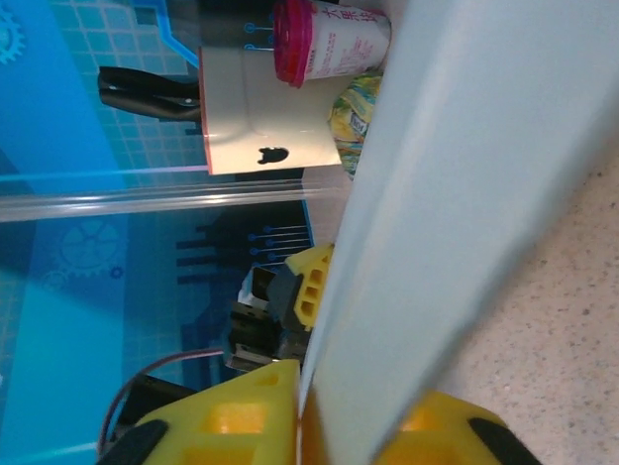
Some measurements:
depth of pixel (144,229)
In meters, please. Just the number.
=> 0.879
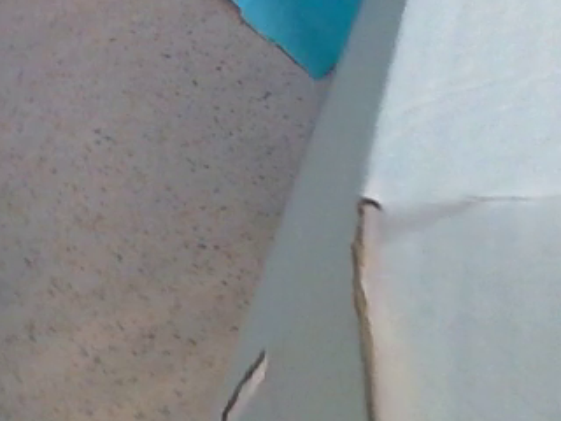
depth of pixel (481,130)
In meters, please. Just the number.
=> 0.085
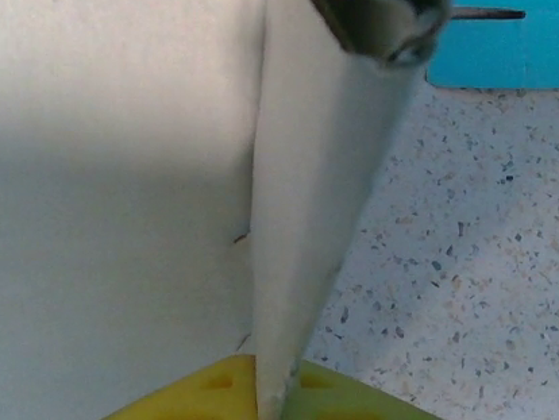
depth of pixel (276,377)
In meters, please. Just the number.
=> 0.072
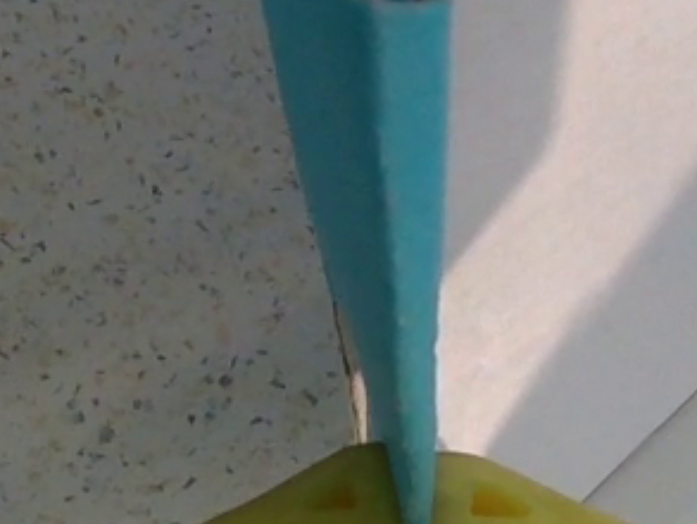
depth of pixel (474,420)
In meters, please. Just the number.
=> 0.130
